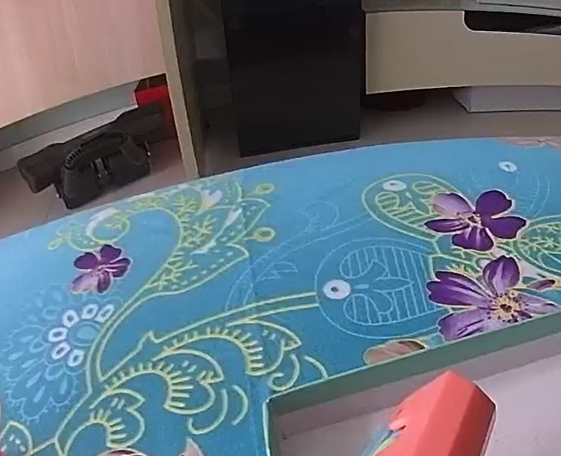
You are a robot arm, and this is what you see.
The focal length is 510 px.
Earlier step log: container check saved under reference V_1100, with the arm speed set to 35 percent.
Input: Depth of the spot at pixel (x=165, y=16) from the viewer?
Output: About 0.843 meters
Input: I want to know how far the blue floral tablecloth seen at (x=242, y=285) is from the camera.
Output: About 0.294 meters
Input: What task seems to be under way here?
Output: It seems to involve putting objects into or taking them out of the open box, though the photo alone doesn't make this certain.
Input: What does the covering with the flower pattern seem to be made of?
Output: Printed fabric
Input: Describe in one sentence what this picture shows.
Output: A surface covered in blue fabric with purple flowers and yellow-green swirls, with an open box holding a reddish-orange object at the front, and furniture and a black bag-like item on the floor behind.
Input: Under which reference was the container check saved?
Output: V_1100
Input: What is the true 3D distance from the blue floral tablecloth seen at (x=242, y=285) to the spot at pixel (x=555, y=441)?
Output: About 0.190 meters
